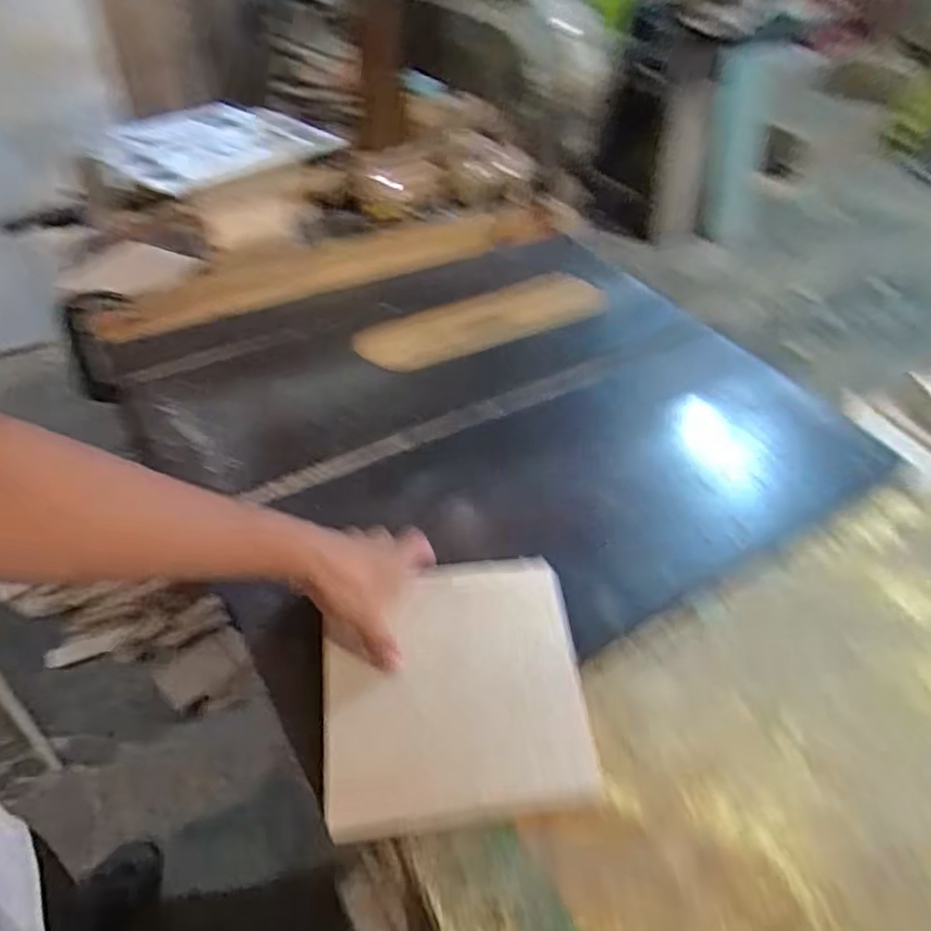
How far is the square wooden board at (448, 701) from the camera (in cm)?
56.7
